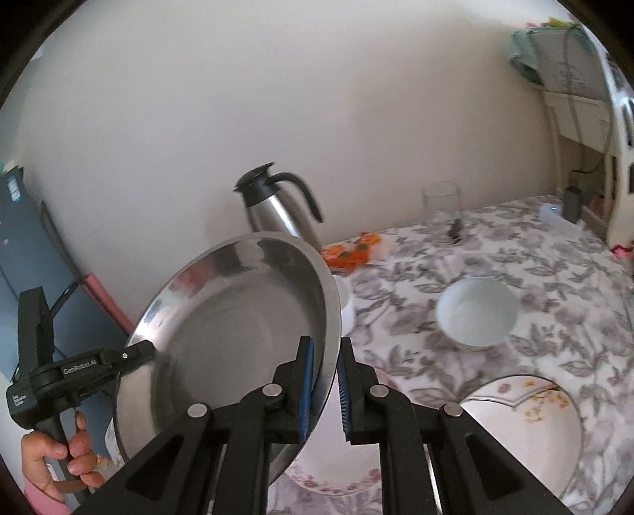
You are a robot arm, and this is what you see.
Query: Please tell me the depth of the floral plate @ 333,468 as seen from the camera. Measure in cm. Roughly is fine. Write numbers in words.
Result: twenty-three centimetres
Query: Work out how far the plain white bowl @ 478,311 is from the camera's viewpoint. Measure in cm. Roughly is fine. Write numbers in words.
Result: twenty-nine centimetres
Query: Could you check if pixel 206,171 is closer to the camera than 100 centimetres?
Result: yes
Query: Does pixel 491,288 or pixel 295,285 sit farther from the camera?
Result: pixel 491,288
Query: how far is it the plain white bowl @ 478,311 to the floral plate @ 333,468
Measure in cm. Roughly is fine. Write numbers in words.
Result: twenty-eight centimetres
